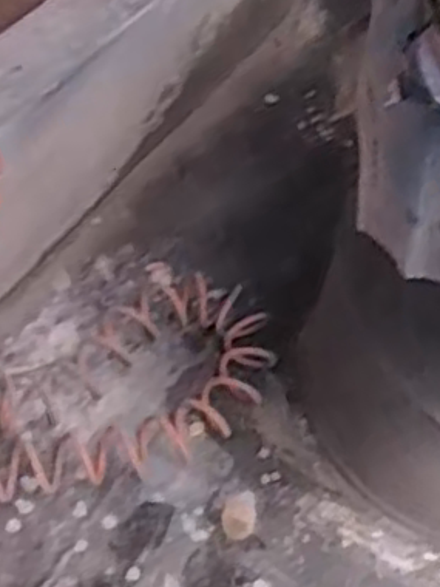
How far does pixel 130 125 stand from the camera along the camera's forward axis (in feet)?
5.472

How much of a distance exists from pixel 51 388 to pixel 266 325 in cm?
35.8

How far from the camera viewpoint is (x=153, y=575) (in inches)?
54.09

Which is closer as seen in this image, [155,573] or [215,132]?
[155,573]

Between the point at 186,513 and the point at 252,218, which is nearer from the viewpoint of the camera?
the point at 186,513

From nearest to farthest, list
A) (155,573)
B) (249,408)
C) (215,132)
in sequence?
(155,573) < (249,408) < (215,132)

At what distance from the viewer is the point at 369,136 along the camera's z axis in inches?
44.97

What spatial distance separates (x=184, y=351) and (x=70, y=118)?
0.420m

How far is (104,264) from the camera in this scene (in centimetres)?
166.2

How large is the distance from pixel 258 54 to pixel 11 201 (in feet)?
2.504

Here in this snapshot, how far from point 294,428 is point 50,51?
0.697 m

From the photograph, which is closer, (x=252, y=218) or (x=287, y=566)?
(x=287, y=566)

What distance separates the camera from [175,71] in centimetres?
164.9

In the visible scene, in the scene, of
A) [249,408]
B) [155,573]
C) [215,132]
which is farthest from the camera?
[215,132]

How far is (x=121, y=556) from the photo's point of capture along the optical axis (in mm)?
1385

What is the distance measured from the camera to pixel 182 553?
54.96 inches

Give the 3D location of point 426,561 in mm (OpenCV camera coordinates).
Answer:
(308, 395, 1405)

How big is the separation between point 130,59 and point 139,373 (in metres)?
0.505

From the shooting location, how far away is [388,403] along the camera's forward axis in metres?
1.465

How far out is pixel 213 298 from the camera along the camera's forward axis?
161.0 cm

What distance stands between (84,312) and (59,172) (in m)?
0.240

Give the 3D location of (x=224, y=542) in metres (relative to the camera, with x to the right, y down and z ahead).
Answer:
(0.009, 0.363, 1.413)

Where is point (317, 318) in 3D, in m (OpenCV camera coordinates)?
(0.159, 0.041, 1.527)
